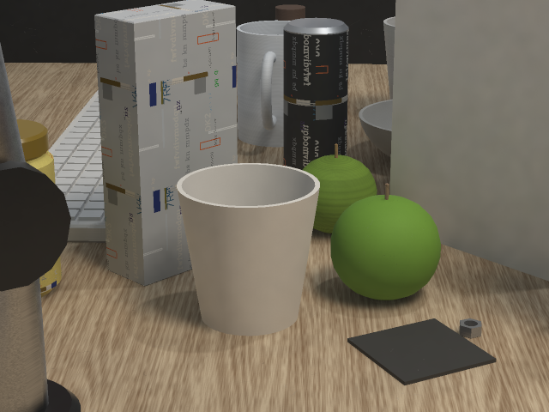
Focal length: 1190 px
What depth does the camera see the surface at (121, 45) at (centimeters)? 75.0cm
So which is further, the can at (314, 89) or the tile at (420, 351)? The can
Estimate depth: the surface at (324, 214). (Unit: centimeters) 86.1cm
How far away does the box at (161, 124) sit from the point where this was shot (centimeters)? 77.1cm
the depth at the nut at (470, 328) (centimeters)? 71.6cm
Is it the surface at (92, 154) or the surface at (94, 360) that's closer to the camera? The surface at (94, 360)
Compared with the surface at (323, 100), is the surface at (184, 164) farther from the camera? No
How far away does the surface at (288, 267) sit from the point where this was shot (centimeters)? 71.0cm
